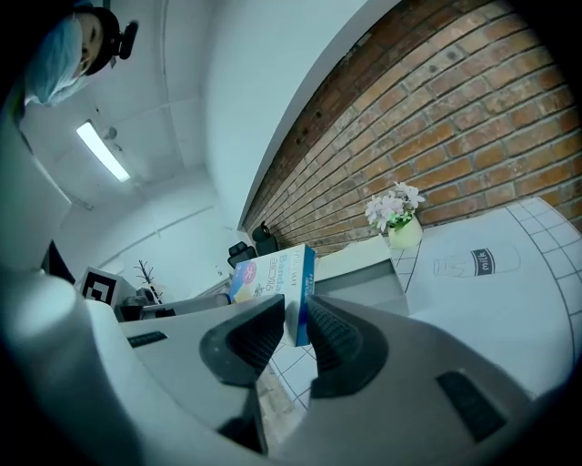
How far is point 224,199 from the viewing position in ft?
7.780

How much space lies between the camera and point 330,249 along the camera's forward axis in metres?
0.878

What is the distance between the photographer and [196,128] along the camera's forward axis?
1.742 m

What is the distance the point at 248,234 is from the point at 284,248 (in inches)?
53.27

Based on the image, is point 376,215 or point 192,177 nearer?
point 376,215

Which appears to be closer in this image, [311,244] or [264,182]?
[311,244]

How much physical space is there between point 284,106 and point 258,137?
0.295 meters

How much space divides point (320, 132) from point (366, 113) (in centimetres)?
23.2

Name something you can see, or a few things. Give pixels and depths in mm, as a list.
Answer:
- bandage box (273, 271): 131 mm

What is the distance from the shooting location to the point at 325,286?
384mm

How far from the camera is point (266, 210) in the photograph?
141.4 centimetres

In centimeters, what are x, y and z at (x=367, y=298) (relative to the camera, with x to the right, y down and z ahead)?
(17.4, 16.1, 27.9)

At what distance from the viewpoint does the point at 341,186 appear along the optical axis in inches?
24.13

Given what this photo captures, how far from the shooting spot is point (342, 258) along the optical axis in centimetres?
41.0

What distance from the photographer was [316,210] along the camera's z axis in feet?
2.725

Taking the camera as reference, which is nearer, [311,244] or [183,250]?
[311,244]

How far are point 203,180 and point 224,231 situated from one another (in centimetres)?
129.8

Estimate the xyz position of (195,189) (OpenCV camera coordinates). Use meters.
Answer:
(-2.110, -0.856, 2.545)
